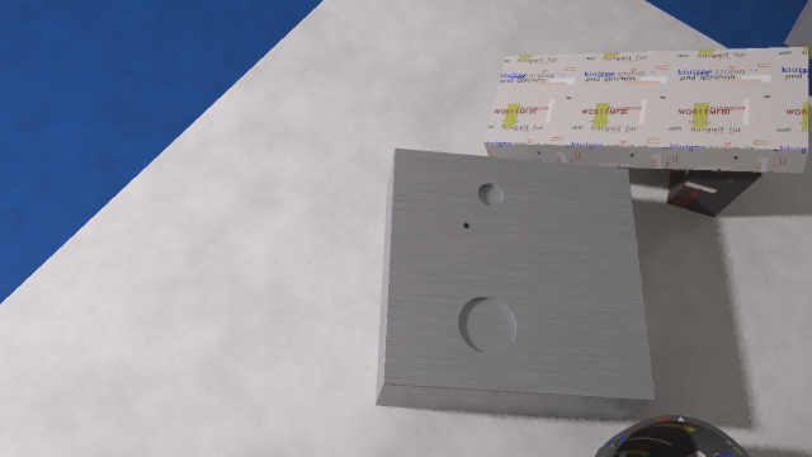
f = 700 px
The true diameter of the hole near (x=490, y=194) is 1.8cm.
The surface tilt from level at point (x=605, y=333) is 0°.
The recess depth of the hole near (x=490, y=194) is 0.5cm.
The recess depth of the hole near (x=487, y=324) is 0.4cm.
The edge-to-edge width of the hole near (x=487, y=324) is 3.7cm.
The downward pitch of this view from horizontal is 64°.
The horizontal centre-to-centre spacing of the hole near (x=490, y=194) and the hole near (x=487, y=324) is 9.3cm.
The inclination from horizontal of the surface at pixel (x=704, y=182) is 90°.
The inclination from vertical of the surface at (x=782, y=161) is 0°.
